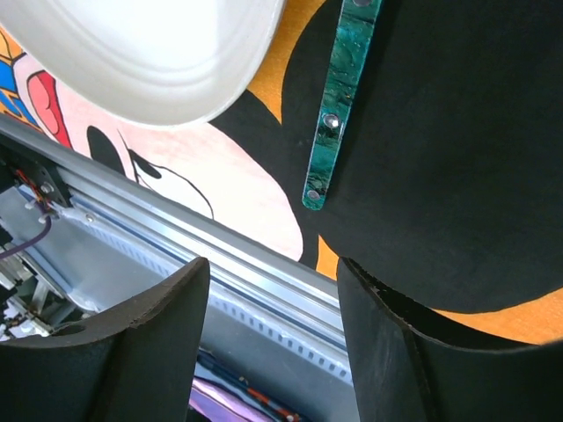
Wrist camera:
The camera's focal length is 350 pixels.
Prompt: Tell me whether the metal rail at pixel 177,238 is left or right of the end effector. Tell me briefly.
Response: The answer is left.

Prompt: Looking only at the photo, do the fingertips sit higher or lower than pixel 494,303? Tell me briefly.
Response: In the photo, the fingertips appear higher than pixel 494,303.

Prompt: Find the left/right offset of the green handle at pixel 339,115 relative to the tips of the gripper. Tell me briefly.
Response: Should be 26 mm right.

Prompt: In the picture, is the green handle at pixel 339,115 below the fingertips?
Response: No.

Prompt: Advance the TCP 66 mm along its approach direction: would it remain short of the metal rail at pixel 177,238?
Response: Yes

